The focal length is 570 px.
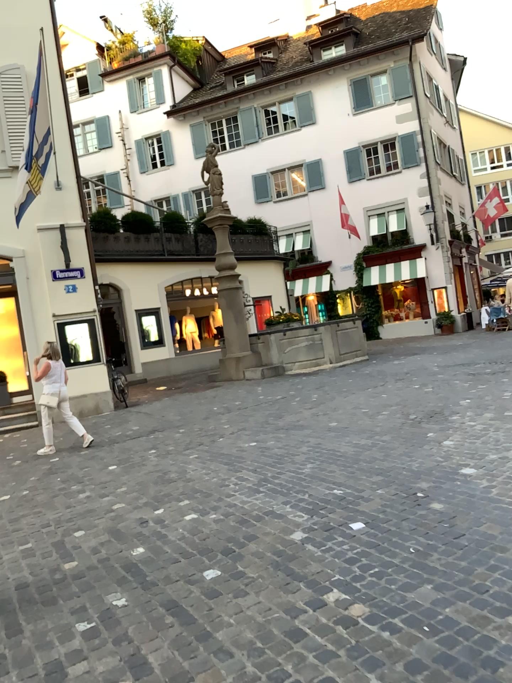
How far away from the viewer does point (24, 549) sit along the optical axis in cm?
385

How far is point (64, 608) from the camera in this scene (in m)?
2.95

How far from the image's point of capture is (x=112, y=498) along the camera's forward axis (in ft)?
15.5

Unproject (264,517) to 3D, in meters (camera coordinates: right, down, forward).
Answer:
(0.06, 1.23, 3.81)

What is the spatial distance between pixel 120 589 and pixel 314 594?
1075 millimetres

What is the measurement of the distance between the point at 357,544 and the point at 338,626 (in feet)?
2.62

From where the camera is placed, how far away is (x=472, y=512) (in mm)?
3439

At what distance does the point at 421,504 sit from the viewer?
3668 mm

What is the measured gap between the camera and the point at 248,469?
4938 millimetres

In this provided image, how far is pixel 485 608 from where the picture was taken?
2.43 metres

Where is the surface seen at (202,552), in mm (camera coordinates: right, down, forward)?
(-312, 1306, 3398)

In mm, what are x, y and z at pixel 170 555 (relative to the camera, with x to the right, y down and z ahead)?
(-507, 1331, 3422)

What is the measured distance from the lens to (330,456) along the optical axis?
16.3ft

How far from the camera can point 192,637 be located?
2521mm
